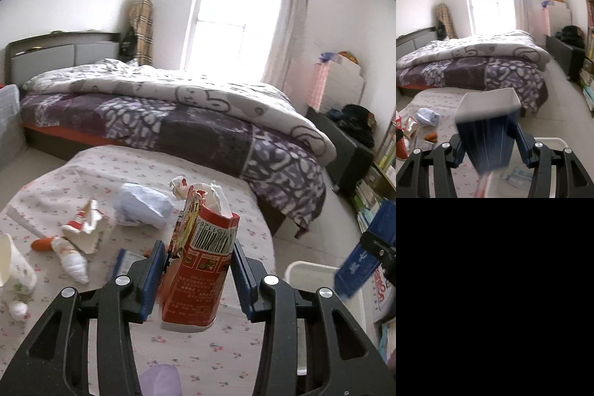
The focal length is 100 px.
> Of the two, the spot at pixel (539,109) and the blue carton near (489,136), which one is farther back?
the spot at pixel (539,109)
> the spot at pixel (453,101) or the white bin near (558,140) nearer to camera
the white bin near (558,140)
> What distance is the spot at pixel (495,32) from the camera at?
213.4 centimeters
